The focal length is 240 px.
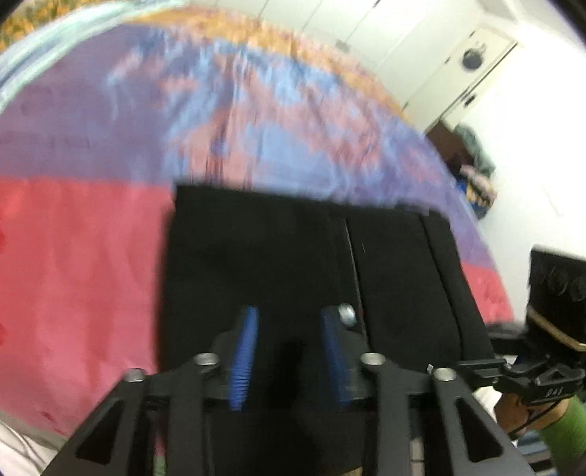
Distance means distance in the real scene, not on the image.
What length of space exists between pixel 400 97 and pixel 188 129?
3.05 m

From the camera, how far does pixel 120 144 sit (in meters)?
0.22

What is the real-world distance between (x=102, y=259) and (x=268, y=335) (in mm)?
153

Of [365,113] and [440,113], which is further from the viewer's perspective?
[440,113]

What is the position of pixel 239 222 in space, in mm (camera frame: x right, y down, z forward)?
(-43, -13, 193)

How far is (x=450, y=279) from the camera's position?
22.5 cm

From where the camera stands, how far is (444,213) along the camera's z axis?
0.54 metres

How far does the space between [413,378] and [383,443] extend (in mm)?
31

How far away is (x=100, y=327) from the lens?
13.5cm

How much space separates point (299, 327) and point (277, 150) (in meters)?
0.27

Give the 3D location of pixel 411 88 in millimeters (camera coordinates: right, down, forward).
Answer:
(1435, -1820, 2304)

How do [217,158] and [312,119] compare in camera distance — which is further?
[312,119]

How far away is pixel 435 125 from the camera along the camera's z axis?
1680 mm

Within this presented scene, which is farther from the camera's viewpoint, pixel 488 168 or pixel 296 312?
pixel 488 168

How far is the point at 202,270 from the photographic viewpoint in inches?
6.32

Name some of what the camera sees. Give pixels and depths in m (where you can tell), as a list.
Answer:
- black pants [298,257]: 0.189 m
- bedspread [72,245]

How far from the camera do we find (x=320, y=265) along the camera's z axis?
7.51 inches

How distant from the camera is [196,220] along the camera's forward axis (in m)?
0.18
